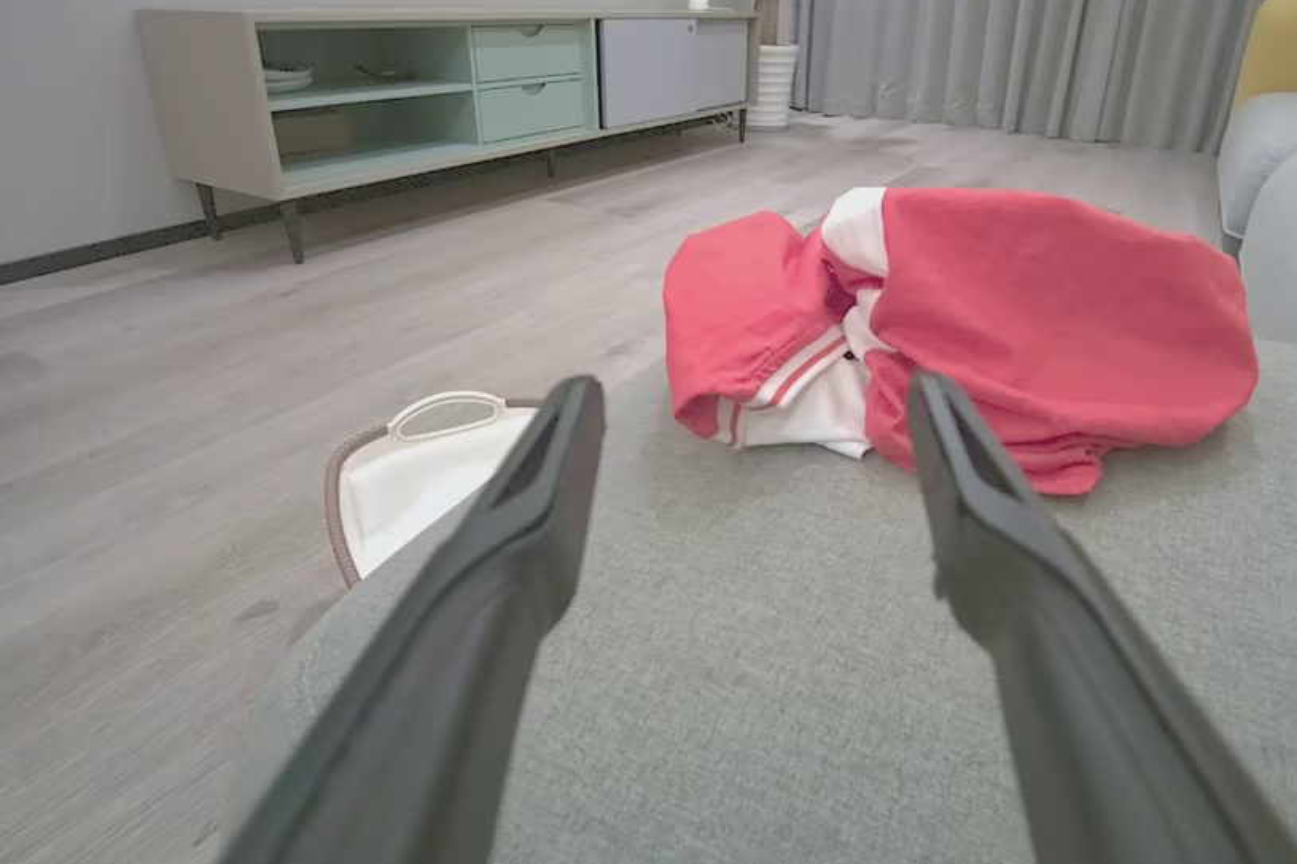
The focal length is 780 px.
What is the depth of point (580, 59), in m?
2.237
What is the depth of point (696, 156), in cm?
291.5
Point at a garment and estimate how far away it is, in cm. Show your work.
Location: (1073, 307)
Opposite edges: (666, 284), (1256, 376)
Size in the image = √((1256 − 666)² + (376 − 284)²) = 597 px
Real size ≈ 26.1 cm
Distance = focal length × real size / size in the image = 780 × 26.1 / 597 = 34.1 cm
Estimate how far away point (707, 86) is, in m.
2.852
